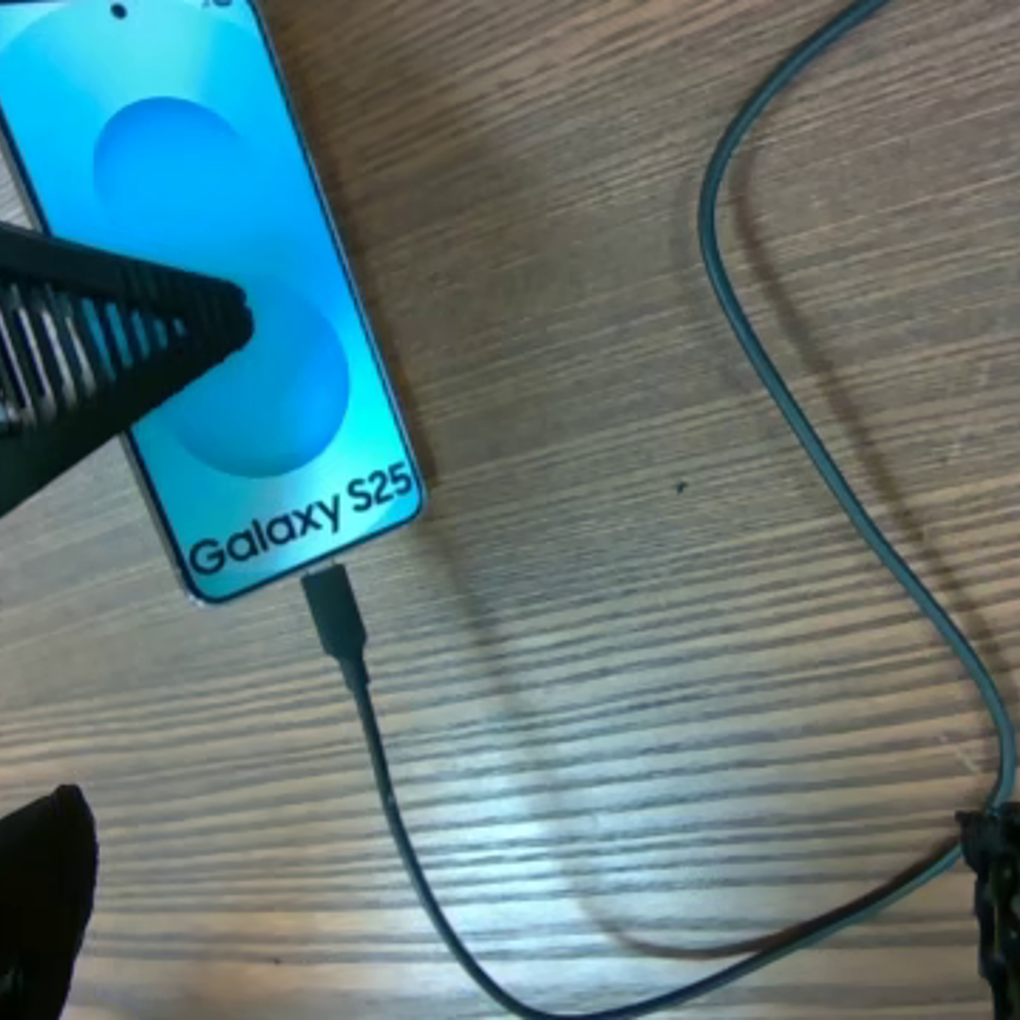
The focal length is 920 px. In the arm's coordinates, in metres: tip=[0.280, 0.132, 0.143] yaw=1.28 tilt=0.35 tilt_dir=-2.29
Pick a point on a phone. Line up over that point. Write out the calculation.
Phone: at (134, 94)
Where the gripper would land: (731, 483)
Offset right in the picture: about -0.137 m
Offset up in the picture: about 0.093 m
Picture right, in the arm's axes = (cos(yaw), sin(yaw)) = (cos(1.28), sin(1.28)) = (0.287, 0.958)
Picture up, in the arm's axes = (-sin(yaw), cos(yaw)) = (-0.958, 0.287)
Move = offset right * picture right + offset up * picture up = -0.137 * (0.287, 0.958) + 0.093 * (-0.958, 0.287) = (-0.128, -0.105) m
Goal = tip + move = (0.280, 0.132) + (-0.128, -0.105) = (0.152, 0.027) m
Distance to move = sqrt((-0.128)^2 + (-0.105)^2) = 0.166 m
Lined up before the move (within 0.02 m)? 0.166 >= 0.02, so no
